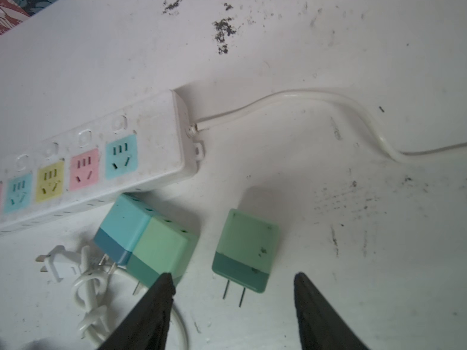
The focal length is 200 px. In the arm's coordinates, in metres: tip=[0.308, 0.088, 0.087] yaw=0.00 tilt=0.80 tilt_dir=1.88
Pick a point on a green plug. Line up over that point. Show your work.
Green plug: pixel (244, 252)
Where the gripper would land: (252, 265)
Gap right in the picture ~ -0.005 m
Gap up in the picture ~ 0.008 m
Picture right, in the arm's axes = (cos(yaw), sin(yaw)) = (cos(0.00), sin(0.00)) = (1.000, 0.000)
Picture up, in the arm's axes = (-sin(yaw), cos(yaw)) = (0.000, 1.000)
Move = gap right * picture right + gap up * picture up = -0.005 * (1.000, 0.000) + 0.008 * (0.000, 1.000) = (-0.005, 0.008) m
Target = tip + move = (0.308, 0.088) + (-0.005, 0.008) = (0.303, 0.096) m
Length of the move = sqrt((-0.005)**2 + 0.008**2) = 0.009 m
Lined up before moving (within 0.02 m)? 0.009 < 0.02, so yes
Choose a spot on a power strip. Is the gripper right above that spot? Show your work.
Power strip: pixel (161, 127)
Where the gripper would land: (252, 265)
Gap right in the picture ~ -0.077 m
Gap up in the picture ~ 0.105 m
Picture right, in the arm's axes = (cos(yaw), sin(yaw)) = (cos(0.00), sin(0.00)) = (1.000, 0.000)
Picture up, in the arm's axes = (-sin(yaw), cos(yaw)) = (0.000, 1.000)
Move = gap right * picture right + gap up * picture up = -0.077 * (1.000, 0.000) + 0.105 * (0.000, 1.000) = (-0.077, 0.105) m
Target = tip + move = (0.308, 0.088) + (-0.077, 0.105) = (0.231, 0.193) m
Length of the move = sqrt((-0.077)**2 + 0.105**2) = 0.130 m
Lined up (within 0.02 m)? 0.130 >= 0.02, so no
